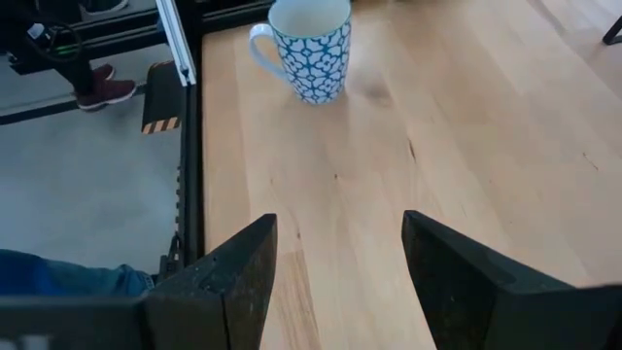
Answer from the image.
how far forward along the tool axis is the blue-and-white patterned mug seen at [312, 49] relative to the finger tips Around 23.1 centimetres to go.
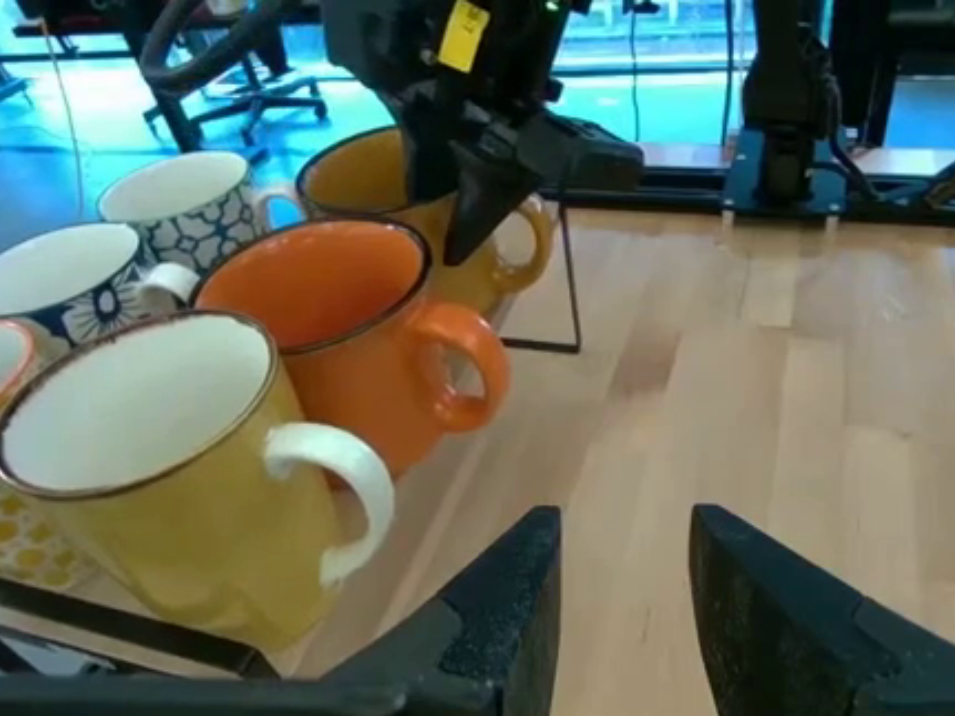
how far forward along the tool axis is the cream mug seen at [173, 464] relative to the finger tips Around 9.4 centimetres to go.
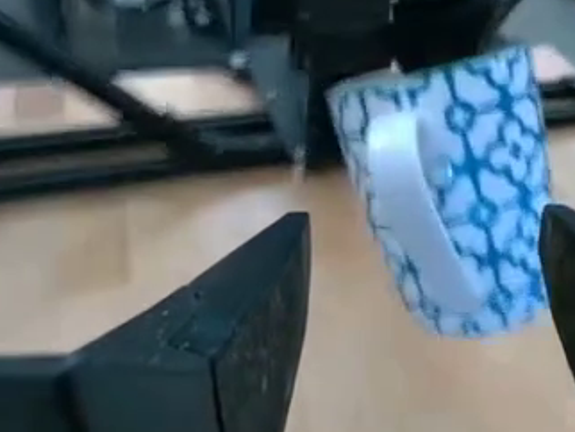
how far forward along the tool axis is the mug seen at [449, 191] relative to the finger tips Around 7.9 centimetres to go.
